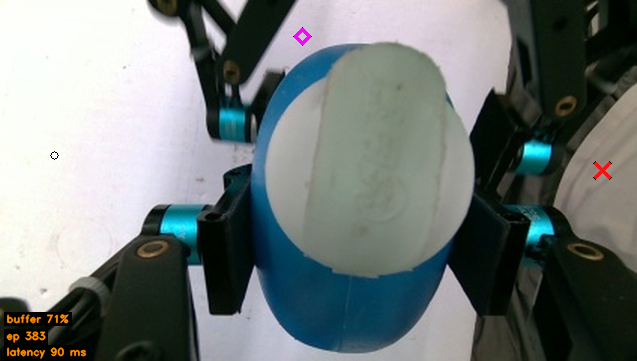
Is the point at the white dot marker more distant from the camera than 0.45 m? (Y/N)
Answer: N
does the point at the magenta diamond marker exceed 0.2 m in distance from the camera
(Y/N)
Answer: Y
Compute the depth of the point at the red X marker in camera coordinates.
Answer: I'd say 0.313 m.
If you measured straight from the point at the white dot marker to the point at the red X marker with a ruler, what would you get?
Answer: ~0.524 m
